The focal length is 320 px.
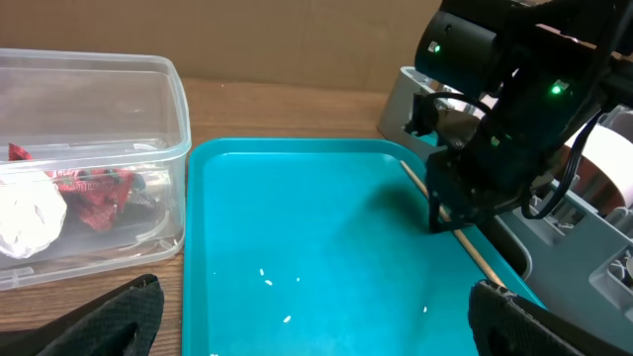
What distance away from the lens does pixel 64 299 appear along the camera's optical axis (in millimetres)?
227

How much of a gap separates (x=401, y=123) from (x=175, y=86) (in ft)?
1.041

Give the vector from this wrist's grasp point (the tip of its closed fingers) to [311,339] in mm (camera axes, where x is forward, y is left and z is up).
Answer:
(140, 3, -84)

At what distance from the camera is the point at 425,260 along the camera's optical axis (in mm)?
318

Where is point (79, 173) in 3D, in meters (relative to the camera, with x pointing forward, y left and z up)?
(0.201, 0.150, 0.003)

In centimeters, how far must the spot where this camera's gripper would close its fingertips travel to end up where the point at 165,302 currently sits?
19.1

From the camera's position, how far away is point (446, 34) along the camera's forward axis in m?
0.235

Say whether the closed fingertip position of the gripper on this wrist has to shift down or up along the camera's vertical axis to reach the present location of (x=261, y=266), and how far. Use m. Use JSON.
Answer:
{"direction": "down", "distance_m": 0.042}

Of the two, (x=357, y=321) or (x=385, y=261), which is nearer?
(x=357, y=321)

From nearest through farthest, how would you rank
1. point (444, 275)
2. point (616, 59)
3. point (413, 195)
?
point (616, 59)
point (444, 275)
point (413, 195)

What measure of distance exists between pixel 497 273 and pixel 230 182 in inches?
11.45

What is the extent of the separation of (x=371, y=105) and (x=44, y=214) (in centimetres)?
50.4

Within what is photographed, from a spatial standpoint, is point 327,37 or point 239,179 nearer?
point 239,179

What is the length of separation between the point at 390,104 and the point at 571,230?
0.298 meters

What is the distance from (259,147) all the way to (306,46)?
25.7 centimetres

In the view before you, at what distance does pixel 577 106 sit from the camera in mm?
199

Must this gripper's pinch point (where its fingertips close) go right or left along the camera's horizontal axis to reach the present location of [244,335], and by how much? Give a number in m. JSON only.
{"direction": "left", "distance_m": 0.051}

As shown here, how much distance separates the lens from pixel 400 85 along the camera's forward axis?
479 millimetres

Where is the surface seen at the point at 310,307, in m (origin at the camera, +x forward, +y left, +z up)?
(0.255, 0.006, -0.102)

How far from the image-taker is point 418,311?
0.887 feet

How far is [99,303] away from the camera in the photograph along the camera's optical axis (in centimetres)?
7.2

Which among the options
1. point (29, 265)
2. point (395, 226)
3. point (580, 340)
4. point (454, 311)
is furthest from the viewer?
point (395, 226)

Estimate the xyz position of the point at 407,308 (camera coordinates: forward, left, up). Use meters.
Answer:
(0.271, -0.077, -0.109)

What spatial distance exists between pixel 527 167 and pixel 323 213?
0.189 m

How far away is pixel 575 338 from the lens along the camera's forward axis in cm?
6.1

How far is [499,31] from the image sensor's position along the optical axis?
0.219 m

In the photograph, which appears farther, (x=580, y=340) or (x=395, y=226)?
(x=395, y=226)
